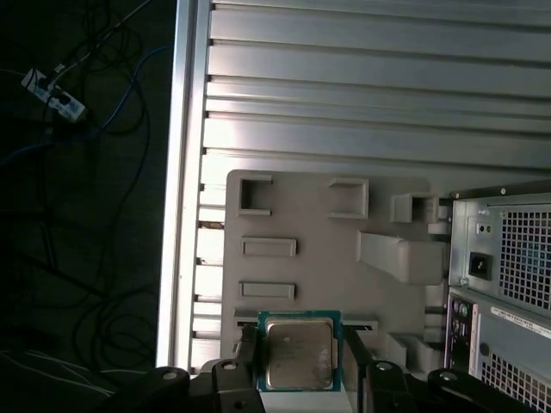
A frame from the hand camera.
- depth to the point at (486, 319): 29.8 centimeters.
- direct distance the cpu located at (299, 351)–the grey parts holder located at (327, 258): 21.9 centimeters.
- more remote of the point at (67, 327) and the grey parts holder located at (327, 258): The point at (67, 327).
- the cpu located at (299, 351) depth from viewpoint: 14.8 centimeters.
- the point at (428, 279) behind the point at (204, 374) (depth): 11.3 centimeters.
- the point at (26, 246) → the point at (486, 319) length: 137.3 centimeters.
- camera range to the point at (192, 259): 36.6 centimeters.
